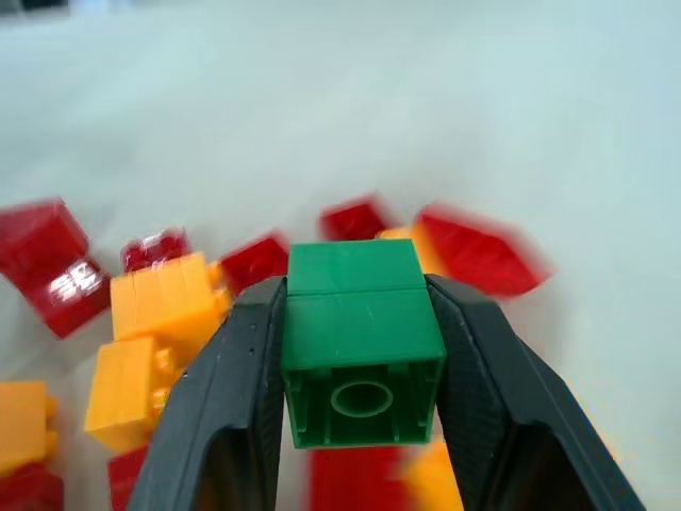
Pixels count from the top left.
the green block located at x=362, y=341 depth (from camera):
7.8 cm
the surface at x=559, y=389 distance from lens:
6.1 cm
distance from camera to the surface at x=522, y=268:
16.9 cm
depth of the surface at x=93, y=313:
18.5 cm
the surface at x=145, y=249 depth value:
18.9 cm
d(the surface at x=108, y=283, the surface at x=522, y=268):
17.7 cm
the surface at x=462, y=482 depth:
7.3 cm
